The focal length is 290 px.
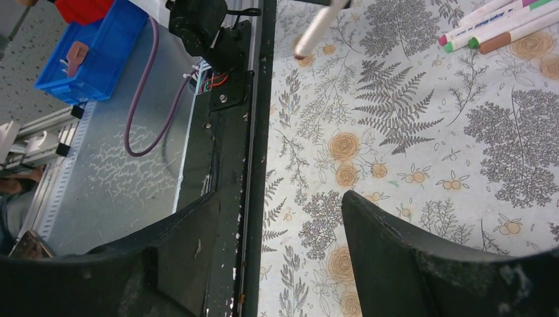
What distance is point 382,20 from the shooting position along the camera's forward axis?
0.426 meters

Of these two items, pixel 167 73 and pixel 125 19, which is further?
pixel 125 19

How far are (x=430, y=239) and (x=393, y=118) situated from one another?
301 mm

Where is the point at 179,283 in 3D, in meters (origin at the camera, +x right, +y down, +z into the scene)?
(-0.033, 0.039, 0.091)

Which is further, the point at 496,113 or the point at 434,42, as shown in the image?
the point at 434,42

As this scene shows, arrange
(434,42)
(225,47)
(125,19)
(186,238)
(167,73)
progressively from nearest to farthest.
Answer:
(186,238) < (434,42) < (225,47) < (167,73) < (125,19)

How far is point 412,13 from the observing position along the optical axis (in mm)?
407

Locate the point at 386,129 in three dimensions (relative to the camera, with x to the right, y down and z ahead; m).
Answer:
(0.131, -0.040, 0.357)

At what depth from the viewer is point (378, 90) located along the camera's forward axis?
383 mm

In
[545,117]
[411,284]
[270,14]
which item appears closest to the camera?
[411,284]

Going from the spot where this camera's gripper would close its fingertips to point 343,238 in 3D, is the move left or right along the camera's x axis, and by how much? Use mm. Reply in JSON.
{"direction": "right", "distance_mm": 72}

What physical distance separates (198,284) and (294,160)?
0.295m

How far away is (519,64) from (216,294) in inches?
17.89

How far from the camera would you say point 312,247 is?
0.340 meters

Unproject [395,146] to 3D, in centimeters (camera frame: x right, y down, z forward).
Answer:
(13.7, -1.8, 34.3)

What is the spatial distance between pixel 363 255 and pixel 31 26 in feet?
8.504

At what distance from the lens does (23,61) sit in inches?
70.45

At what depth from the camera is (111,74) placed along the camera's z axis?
691 millimetres

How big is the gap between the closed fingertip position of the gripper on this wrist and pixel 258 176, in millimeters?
270

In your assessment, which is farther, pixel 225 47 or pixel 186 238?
pixel 225 47

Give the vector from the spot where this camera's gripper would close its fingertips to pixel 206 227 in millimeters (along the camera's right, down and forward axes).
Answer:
(-32, 10, -27)

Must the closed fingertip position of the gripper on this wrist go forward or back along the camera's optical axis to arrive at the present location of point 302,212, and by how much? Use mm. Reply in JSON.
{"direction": "forward", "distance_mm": 212}

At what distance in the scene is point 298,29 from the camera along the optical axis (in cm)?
49.9

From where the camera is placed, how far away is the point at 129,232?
0.480m

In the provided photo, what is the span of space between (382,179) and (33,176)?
85.3 cm

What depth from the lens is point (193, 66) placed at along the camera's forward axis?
1.906 feet

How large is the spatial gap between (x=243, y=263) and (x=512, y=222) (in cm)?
29.9
